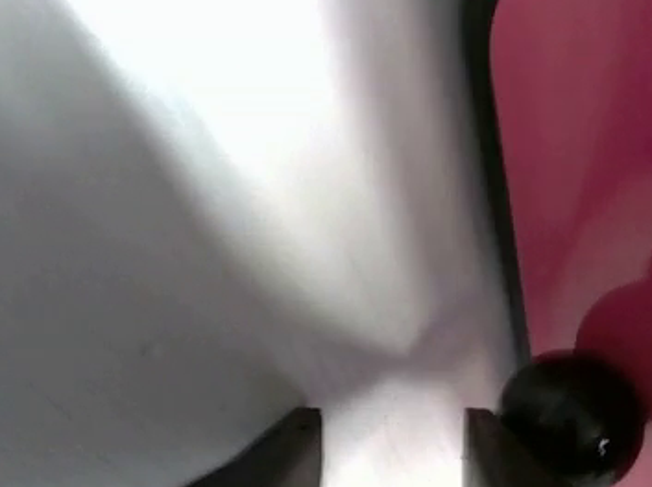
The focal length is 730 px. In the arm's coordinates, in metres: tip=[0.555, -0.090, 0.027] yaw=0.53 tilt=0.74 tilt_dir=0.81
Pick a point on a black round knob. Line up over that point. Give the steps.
Black round knob: at (573, 415)
Spot straight below the gripper: (354, 392)
Error right in the picture: about 0.015 m
Error up in the picture: about 0.019 m, after correcting for the viewing angle (in raw pixels, the point is below the landing spot)
Picture right, in the arm's axes = (cos(yaw), sin(yaw)) = (cos(0.53), sin(0.53)) = (0.863, 0.506)
Picture up, in the arm's axes = (-sin(yaw), cos(yaw)) = (-0.506, 0.863)
Move = error right * picture right + error up * picture up = 0.015 * (0.863, 0.506) + 0.019 * (-0.506, 0.863) = (0.003, 0.024) m
Goal = tip + move = (0.555, -0.090) + (0.003, 0.024) = (0.558, -0.066) m
Length of the move = sqrt(0.003^2 + 0.024^2) = 0.024 m
Lined up before the move (within 0.02 m)? 0.024 >= 0.02, so no
